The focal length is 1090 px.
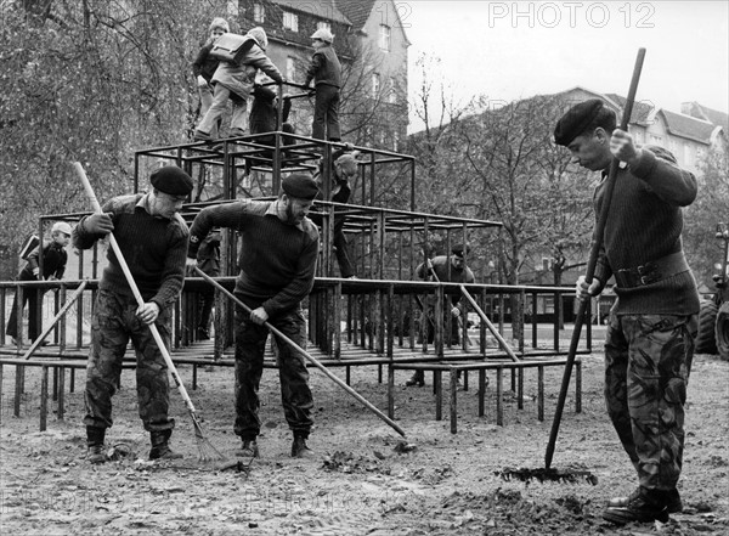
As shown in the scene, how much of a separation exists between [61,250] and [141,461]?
7483mm

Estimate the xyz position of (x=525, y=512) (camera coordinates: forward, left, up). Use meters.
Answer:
(5.36, -0.79, -1.20)

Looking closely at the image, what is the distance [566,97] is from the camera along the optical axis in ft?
119

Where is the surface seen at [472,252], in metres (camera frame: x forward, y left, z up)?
(28.84, -2.85, 0.42)

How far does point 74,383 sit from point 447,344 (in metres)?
4.79

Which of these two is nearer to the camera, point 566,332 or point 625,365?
point 625,365

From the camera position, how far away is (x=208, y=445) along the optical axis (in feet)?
23.4

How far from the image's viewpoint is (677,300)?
5309 millimetres

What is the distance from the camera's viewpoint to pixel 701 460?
7.69 m

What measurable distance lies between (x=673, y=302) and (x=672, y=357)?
0.89 ft

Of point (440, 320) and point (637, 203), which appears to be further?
point (440, 320)

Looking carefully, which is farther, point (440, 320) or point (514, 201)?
point (514, 201)

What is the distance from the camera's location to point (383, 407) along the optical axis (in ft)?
38.0

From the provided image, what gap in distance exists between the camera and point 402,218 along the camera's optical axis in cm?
1301

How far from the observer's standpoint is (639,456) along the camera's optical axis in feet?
17.4

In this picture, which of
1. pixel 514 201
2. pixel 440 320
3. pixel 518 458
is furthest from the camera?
pixel 514 201

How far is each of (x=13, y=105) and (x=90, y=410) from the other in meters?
12.0

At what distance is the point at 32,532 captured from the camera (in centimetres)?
502

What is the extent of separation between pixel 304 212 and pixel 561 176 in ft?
89.6

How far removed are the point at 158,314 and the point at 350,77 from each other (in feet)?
73.1

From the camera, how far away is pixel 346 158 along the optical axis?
12.0 meters

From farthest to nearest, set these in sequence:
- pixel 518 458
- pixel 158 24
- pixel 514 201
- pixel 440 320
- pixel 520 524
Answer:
pixel 514 201 > pixel 158 24 > pixel 440 320 > pixel 518 458 > pixel 520 524

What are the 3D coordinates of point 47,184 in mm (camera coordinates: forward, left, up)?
(20141, 5859, 1552)
